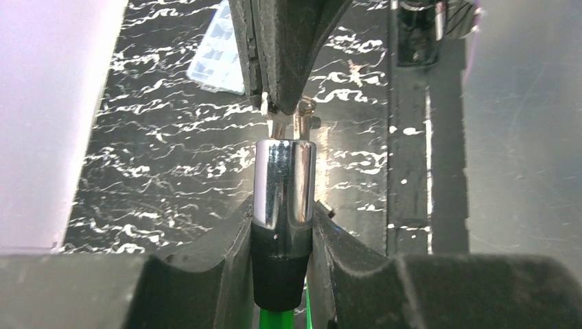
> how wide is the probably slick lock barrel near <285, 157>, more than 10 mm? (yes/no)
yes
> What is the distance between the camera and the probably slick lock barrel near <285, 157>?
97 mm
